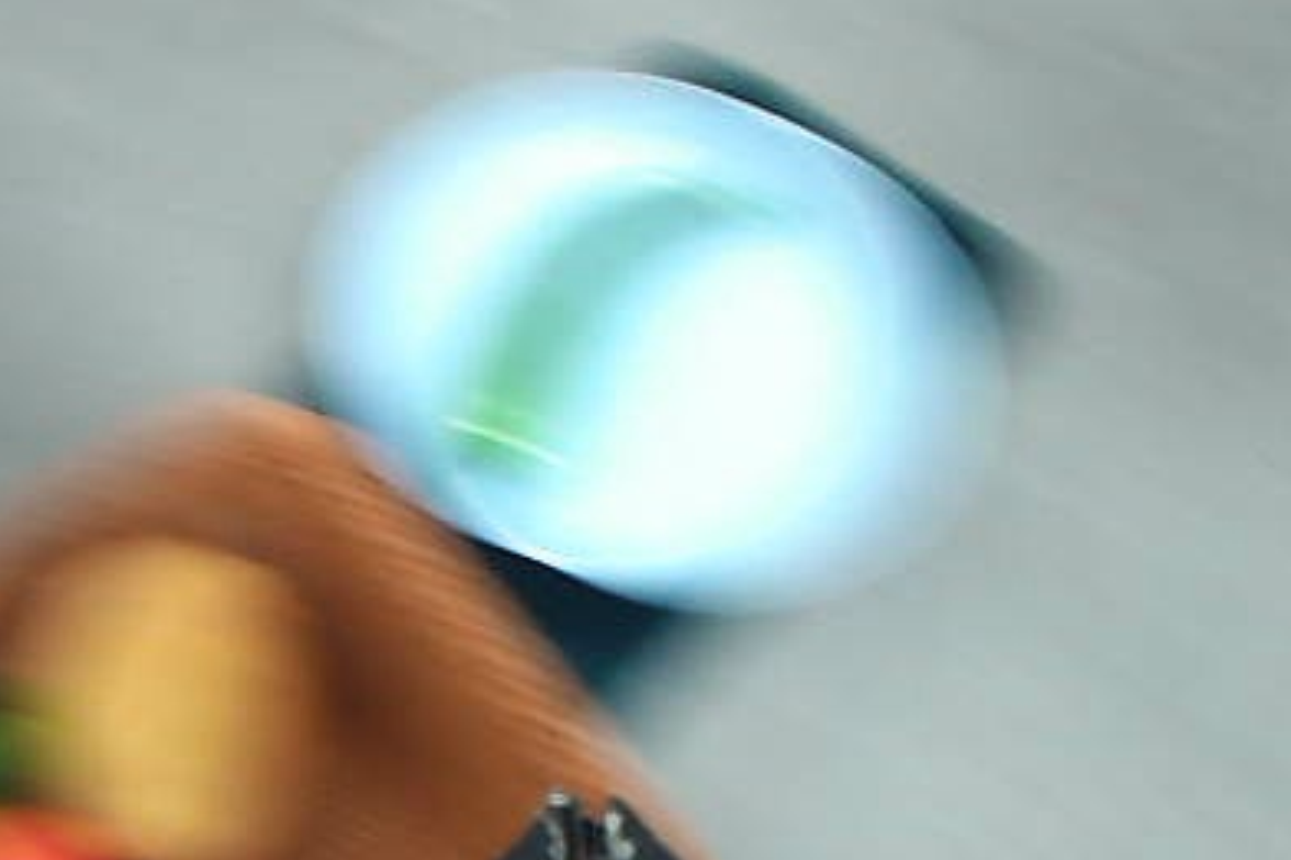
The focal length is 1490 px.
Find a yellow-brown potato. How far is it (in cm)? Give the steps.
Pixel: (156, 663)
Opposite edges: (9, 650), (318, 753)
Size in the image = √((318 − 9)² + (753 − 650)²) = 326 px
Physical size ≈ 9.3 cm
Distance = focal length × physical size ÷ size in the image = 1490 × 9.3 ÷ 326 = 42.5 cm
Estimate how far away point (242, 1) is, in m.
0.622
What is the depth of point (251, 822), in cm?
41.2
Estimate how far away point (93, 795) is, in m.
0.404
